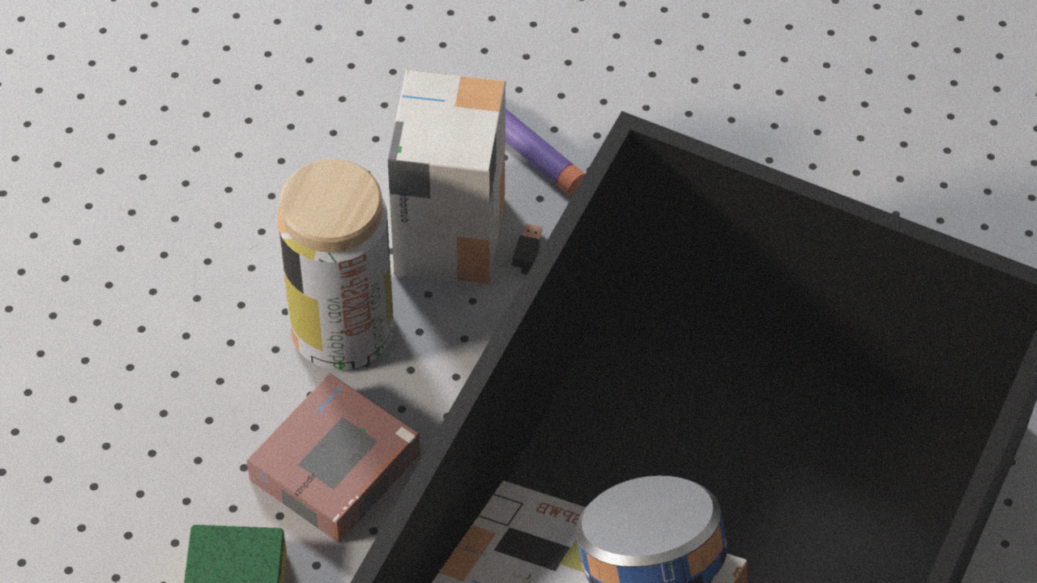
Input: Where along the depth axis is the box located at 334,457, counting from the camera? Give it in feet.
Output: 5.4 feet
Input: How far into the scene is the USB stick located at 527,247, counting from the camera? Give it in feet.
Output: 5.7 feet
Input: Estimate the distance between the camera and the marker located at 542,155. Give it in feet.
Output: 5.9 feet
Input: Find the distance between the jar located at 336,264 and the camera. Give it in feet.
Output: 5.2 feet
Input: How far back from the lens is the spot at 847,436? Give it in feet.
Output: 5.5 feet
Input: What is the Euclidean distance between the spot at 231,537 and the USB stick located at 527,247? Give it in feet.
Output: 1.0 feet
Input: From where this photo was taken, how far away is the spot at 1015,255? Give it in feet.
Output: 5.8 feet
